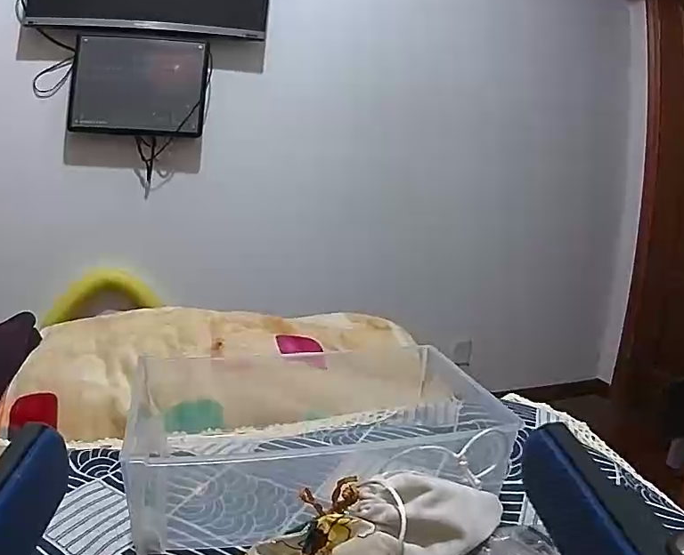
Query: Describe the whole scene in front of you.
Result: A clear, open plastic box sits on a dark blue and white patterned cloth, with a pale drawstring pouch in front of it and a cream blanket with coloured patches behind it. Two dark screens hang on the plain, light-coloured wall at the upper left, with cables dangling from the lower one. Dark reddish-brown wood is visible along the right edge, and two blue gripper fingers show at the lower left and right.
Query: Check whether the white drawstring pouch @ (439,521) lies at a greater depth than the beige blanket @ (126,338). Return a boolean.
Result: false
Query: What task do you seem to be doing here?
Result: I seem to be handling a drawstring pouch by a clear plastic box, perhaps to put it in or take it out.
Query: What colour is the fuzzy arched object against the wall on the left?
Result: It is yellow.
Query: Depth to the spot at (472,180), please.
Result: about 1.93 metres
